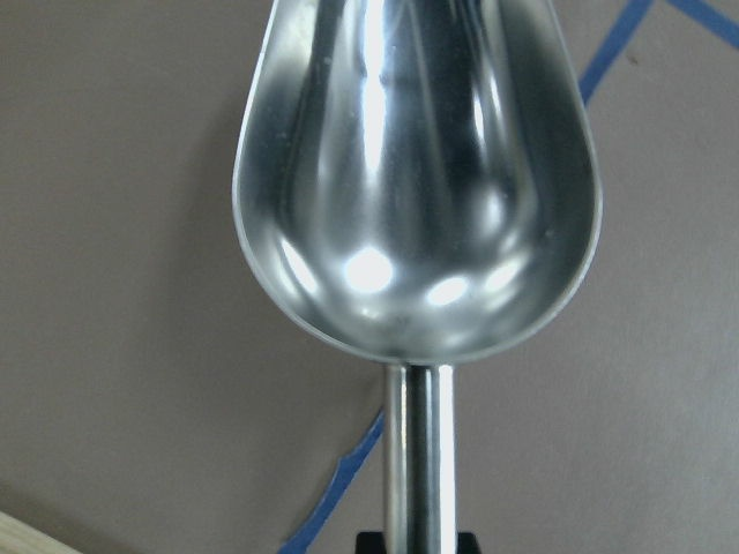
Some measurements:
(1) What's the 3D distance pixel [126, 252] to pixel [355, 407]?
A) 23.9 centimeters
B) 47.4 centimeters
C) 12.0 centimeters
D) 94.1 centimeters
Solution: C
(2) What's the 3D distance pixel [706, 85] to pixel [458, 57]?
A) 17.7 centimeters
B) 38.4 centimeters
Solution: A
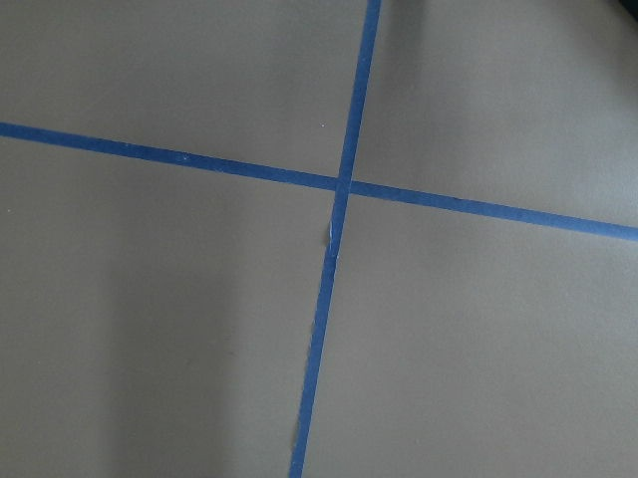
(3) What's the 3D distance pixel [206, 312] to pixel [202, 403]?
A) 7.0 centimeters
B) 12.5 centimeters
Solution: A
(4) What's the 3D distance pixel [615, 80] to pixel [110, 413]?
A) 93.8 centimeters
B) 46.2 centimeters
C) 22.7 centimeters
Solution: B
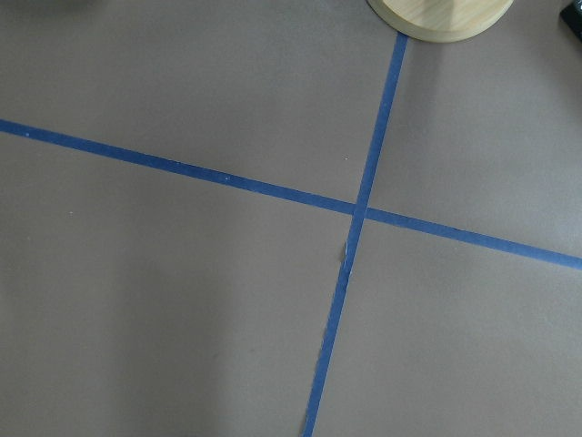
(5) What's the 3D distance pixel [546, 362] to pixel [417, 25]?
A) 68.3 centimeters
B) 32.0 centimeters
Solution: B
(6) What's the 3D distance pixel [26, 158] to pixel [520, 268]?
A) 25.7 centimeters
B) 126.5 centimeters
C) 74.4 centimeters
D) 43.7 centimeters
Solution: D
